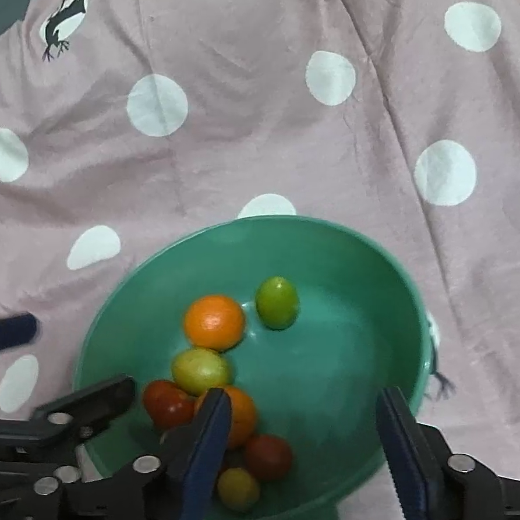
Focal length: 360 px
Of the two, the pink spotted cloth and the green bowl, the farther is the pink spotted cloth.
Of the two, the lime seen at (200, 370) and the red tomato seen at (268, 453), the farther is the lime.
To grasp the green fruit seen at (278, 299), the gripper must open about 3 centimetres.
